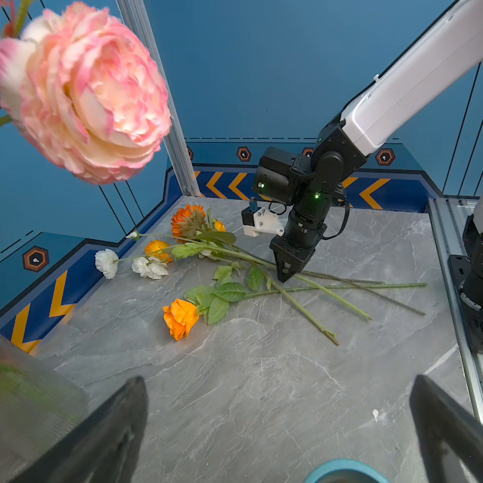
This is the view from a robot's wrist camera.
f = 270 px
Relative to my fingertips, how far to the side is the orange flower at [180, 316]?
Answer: 16.5 cm left
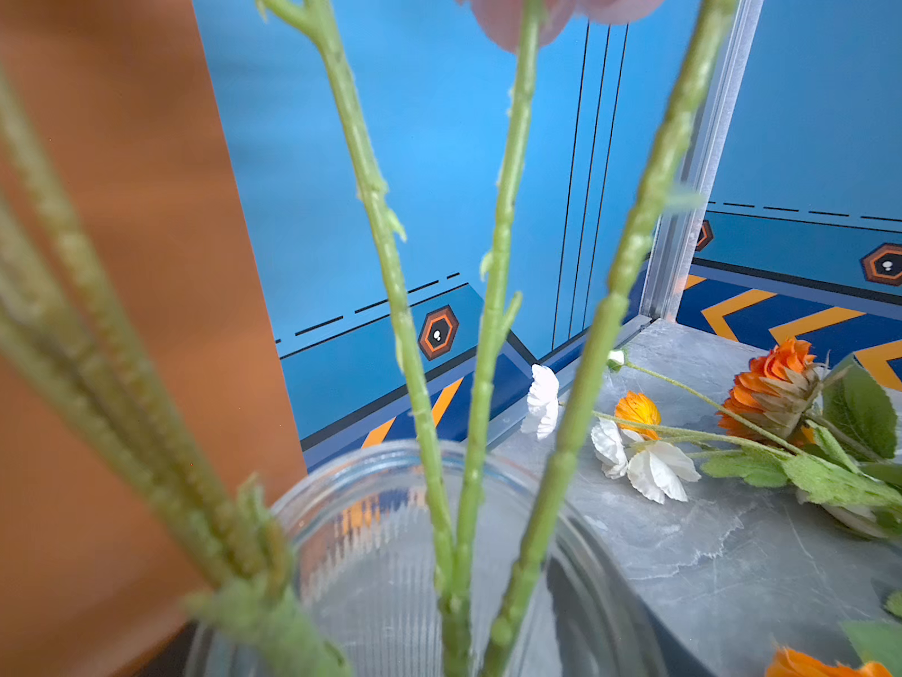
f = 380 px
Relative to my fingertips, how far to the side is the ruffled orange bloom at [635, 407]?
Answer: 20.1 cm right
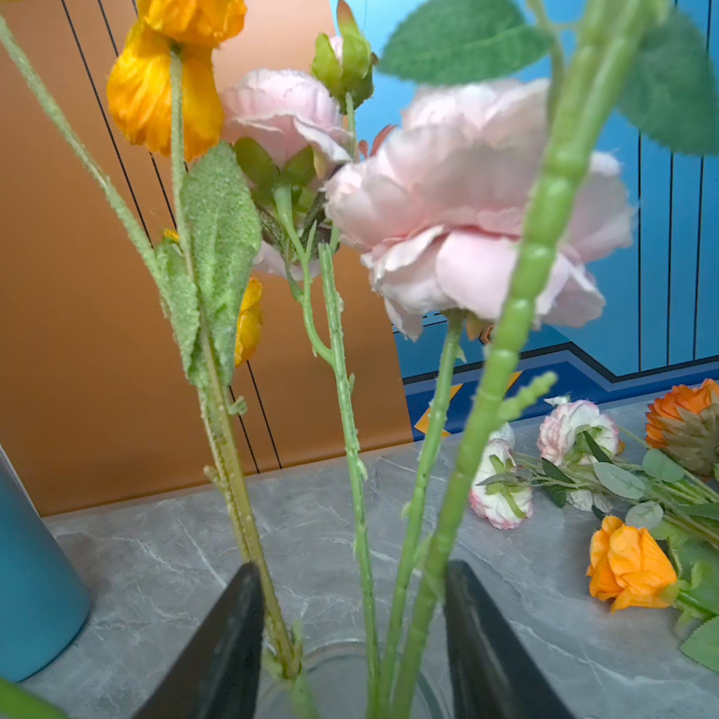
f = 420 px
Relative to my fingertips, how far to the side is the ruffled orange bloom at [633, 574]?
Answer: 20.9 cm right
